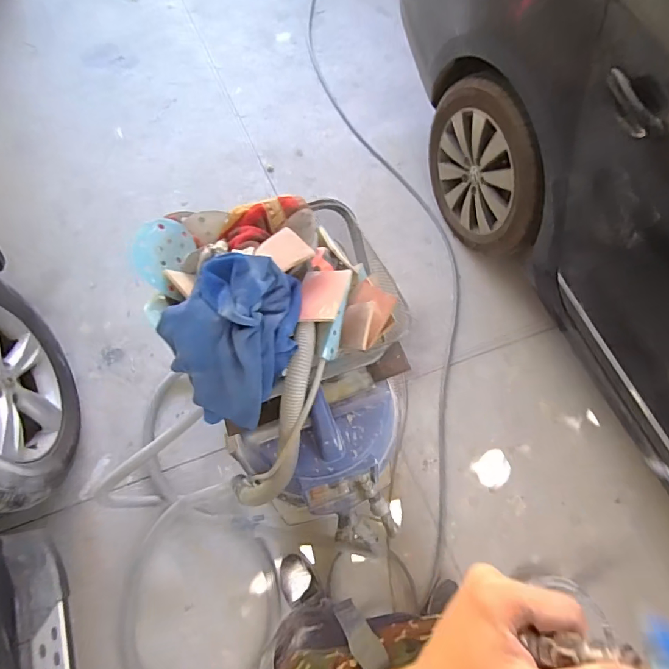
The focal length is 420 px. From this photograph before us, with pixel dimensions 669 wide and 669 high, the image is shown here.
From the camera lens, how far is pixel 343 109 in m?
1.965

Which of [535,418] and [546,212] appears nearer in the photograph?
[546,212]

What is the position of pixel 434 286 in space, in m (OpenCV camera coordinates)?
(0.379, -0.183, 1.596)

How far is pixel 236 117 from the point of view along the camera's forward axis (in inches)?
76.60

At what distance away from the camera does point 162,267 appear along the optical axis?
65.7cm

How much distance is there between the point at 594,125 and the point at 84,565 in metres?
1.766

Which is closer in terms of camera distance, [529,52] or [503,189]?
[529,52]

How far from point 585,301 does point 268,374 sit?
1.012 m

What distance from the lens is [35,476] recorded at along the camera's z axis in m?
1.078

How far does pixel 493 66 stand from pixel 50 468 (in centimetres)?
164.9

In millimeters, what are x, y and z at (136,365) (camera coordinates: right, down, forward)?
(-705, 112, 1507)

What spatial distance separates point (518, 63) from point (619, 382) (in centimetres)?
90.8

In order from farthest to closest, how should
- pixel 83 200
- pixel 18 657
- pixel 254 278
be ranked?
pixel 83 200 → pixel 18 657 → pixel 254 278

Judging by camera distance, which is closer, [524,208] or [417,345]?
[524,208]

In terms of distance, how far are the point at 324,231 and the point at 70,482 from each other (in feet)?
3.802

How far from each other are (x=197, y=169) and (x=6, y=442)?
4.258 feet

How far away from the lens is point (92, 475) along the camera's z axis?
134.7cm

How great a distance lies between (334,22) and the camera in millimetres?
2165

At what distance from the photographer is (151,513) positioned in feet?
4.084

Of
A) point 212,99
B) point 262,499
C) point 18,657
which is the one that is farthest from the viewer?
point 212,99

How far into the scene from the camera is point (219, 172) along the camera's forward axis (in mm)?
1852

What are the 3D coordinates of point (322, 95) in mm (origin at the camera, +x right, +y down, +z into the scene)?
(-56, -1133, 2001)

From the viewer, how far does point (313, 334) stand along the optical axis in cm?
62.4
